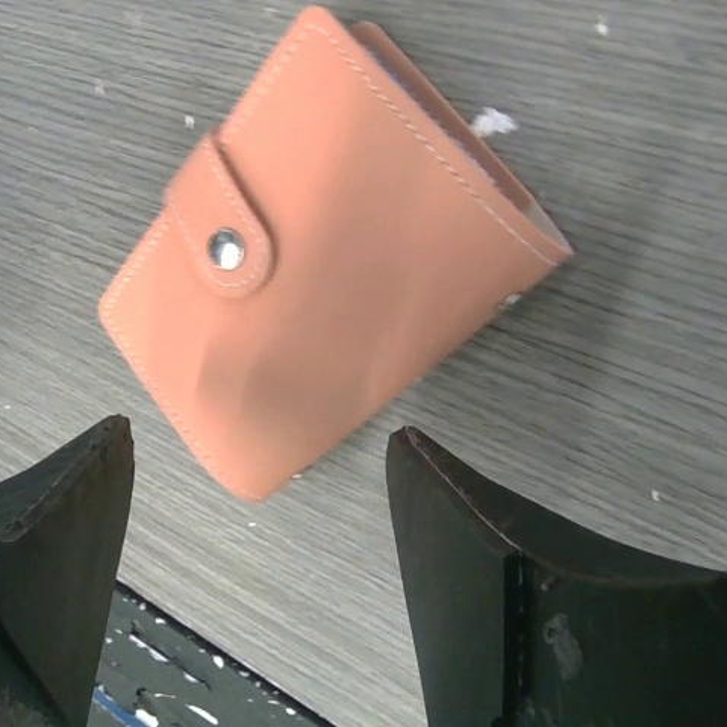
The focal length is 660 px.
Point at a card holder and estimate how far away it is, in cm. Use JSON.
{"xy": [346, 238], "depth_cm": 14.6}
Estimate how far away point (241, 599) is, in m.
0.225
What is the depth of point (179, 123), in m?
0.186
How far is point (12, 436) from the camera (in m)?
0.264
